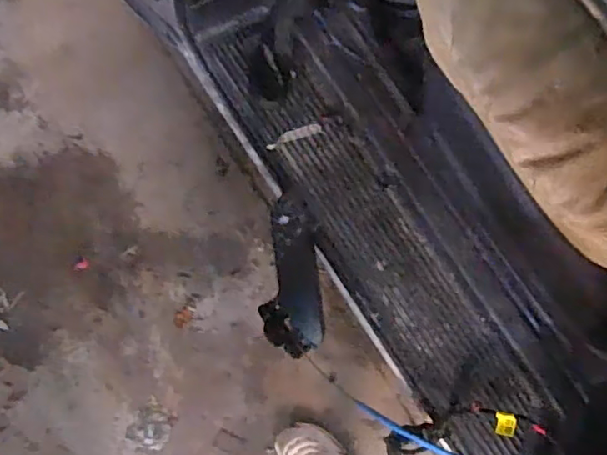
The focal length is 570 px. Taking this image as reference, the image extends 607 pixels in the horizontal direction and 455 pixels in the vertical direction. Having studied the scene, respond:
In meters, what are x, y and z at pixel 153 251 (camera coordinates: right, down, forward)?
(-0.396, 0.067, 1.484)

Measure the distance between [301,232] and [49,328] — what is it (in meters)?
0.80

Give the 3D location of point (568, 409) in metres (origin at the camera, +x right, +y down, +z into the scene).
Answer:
(0.395, 0.276, 0.850)

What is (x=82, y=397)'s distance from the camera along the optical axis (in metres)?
1.40

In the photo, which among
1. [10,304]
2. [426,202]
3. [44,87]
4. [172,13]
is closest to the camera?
[426,202]

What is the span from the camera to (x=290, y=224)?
3.580 feet

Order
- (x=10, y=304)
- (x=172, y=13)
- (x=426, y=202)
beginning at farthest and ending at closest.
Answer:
(x=10, y=304) > (x=172, y=13) > (x=426, y=202)

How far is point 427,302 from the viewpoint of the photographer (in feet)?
3.18

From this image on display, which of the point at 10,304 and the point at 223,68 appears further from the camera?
the point at 10,304

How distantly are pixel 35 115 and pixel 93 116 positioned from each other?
0.16m

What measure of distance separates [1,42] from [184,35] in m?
0.79

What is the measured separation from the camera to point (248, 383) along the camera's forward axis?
1.39 m

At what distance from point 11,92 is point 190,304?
0.77 m

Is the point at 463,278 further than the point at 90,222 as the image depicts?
No

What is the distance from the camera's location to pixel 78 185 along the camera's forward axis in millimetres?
1513

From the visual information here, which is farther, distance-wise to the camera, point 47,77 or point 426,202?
point 47,77

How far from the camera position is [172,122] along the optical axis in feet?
4.99

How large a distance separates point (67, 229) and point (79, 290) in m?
0.17

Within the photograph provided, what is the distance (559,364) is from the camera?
2.859ft

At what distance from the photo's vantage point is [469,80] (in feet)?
1.93

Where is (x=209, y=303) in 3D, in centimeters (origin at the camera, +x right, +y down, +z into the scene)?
(-24.5, 20.1, 145.0)

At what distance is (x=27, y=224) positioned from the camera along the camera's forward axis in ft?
4.88

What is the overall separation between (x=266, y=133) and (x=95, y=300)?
717 mm
